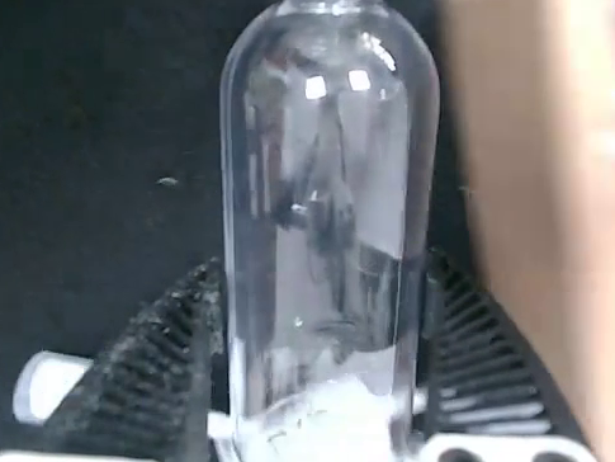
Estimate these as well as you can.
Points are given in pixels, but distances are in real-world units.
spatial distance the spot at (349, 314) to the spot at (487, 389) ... 3.5 cm
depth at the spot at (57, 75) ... 13.7 cm
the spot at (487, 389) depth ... 11.8 cm
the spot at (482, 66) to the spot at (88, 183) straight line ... 10.0 cm
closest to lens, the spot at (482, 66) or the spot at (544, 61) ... the spot at (544, 61)
